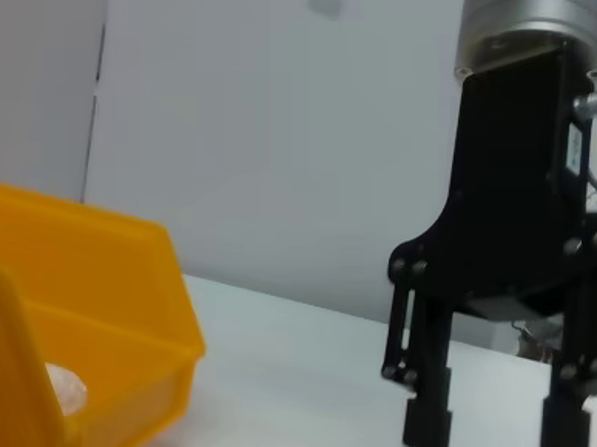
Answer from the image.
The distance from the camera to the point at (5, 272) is 37 centimeters.
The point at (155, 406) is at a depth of 45 centimeters.
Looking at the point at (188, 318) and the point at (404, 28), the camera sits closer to the point at (188, 318).
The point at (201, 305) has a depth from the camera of 77 centimeters.
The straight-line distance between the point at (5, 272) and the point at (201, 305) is 41 centimeters.
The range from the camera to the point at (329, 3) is 82 centimeters.
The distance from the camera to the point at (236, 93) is 84 centimeters.
